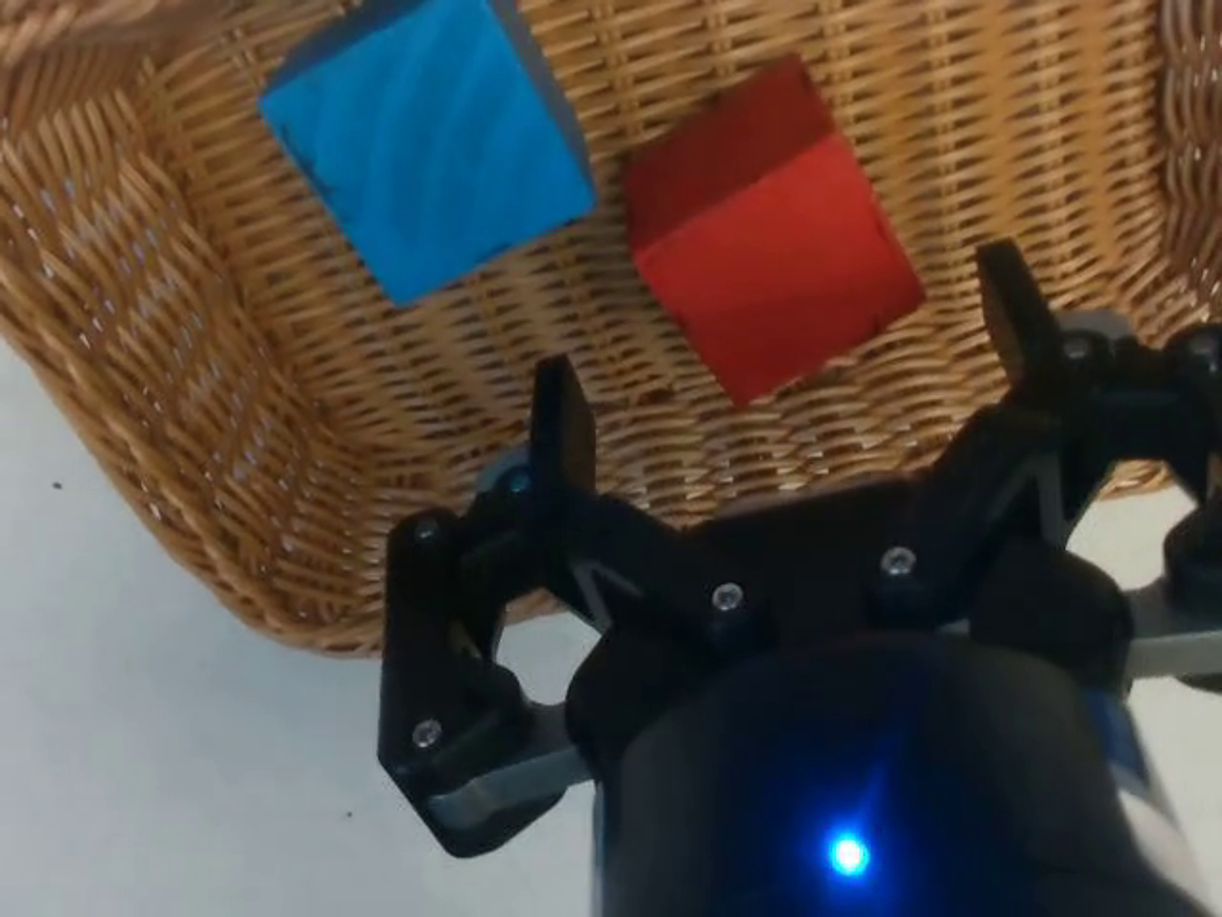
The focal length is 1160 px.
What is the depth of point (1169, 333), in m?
0.31
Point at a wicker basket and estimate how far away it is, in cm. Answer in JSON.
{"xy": [172, 383], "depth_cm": 28.6}
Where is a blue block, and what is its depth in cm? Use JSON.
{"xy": [426, 140], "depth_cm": 23.6}
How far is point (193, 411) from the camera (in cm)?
29.3
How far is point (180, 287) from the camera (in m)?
0.29
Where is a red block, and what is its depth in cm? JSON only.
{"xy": [772, 234], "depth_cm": 24.6}
